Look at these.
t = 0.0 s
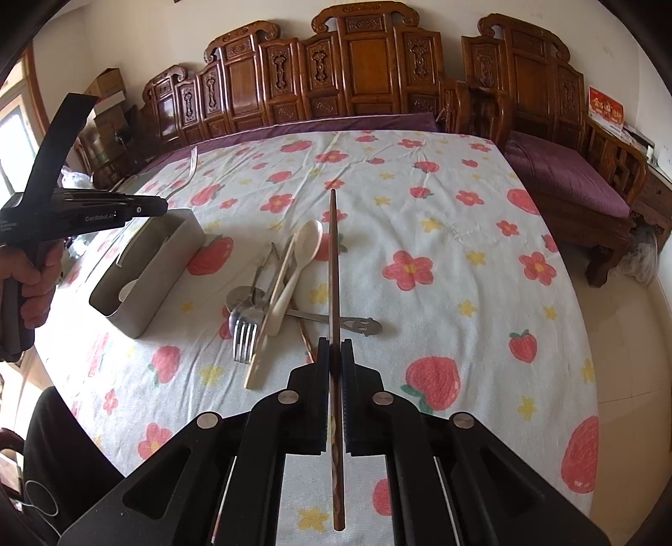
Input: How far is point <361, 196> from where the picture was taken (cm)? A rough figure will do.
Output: Roughly 38 centimeters.
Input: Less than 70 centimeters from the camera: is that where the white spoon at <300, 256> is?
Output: Yes.
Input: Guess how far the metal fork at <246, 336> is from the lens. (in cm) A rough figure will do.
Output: Roughly 24 centimeters.
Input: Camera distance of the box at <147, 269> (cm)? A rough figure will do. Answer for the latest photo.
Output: Roughly 27 centimeters.
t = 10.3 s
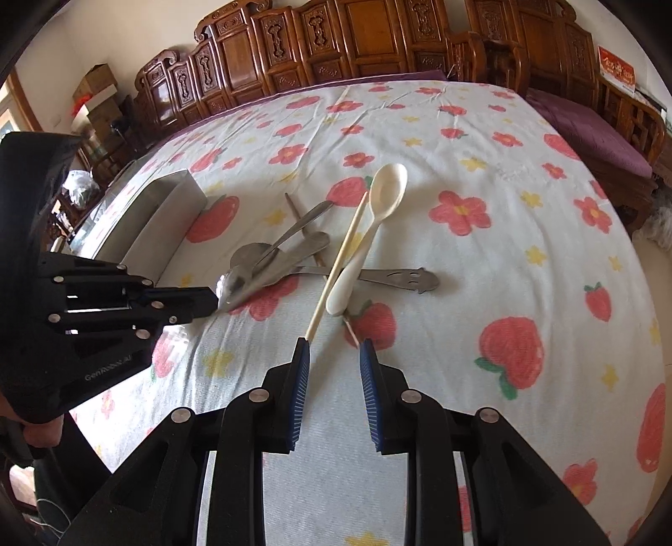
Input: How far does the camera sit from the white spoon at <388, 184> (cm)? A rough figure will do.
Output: Roughly 22 centimeters.
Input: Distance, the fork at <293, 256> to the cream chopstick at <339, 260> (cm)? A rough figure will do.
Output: Roughly 4 centimeters.
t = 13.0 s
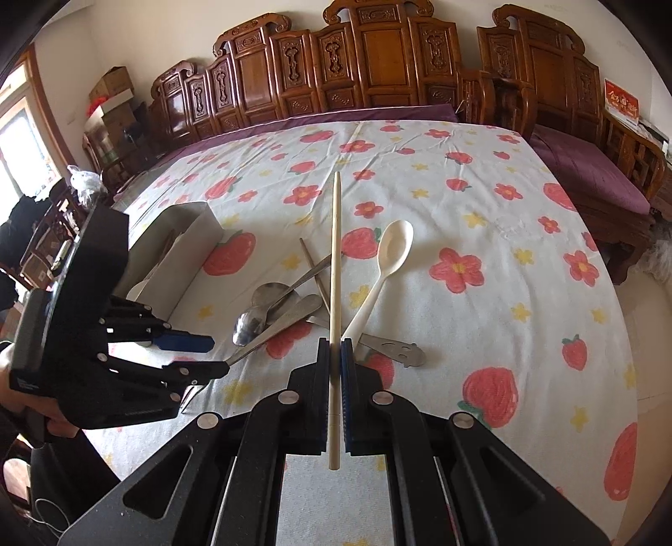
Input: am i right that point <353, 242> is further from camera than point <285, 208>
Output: No.
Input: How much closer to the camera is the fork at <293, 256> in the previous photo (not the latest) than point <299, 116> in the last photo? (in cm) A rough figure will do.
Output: 92 centimeters.
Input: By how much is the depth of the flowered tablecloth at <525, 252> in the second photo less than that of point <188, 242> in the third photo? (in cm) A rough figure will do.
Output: 12 centimeters.
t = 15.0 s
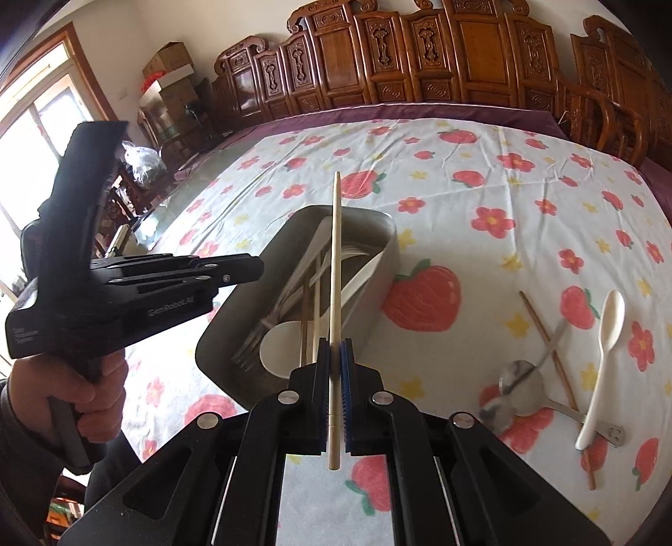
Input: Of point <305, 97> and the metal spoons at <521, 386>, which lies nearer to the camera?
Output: The metal spoons at <521, 386>.
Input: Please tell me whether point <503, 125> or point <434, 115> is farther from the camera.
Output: Point <434, 115>.
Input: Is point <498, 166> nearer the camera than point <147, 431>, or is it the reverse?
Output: Point <147, 431>.
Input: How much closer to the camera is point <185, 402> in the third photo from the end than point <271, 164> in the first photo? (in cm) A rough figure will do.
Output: 35 centimeters.
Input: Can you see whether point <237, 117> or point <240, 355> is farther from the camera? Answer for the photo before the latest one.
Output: Point <237, 117>.
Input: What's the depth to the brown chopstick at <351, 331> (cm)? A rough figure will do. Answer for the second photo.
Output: Roughly 16 centimeters.
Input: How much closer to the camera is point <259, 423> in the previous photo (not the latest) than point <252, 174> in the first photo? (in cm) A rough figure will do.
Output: 43 centimeters.
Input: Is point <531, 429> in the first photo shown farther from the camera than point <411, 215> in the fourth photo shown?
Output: No.
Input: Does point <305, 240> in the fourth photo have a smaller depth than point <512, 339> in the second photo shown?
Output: No.
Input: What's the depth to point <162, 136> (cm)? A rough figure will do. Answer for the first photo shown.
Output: Roughly 137 centimeters.
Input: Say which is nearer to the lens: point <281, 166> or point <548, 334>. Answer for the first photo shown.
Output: Point <548, 334>.
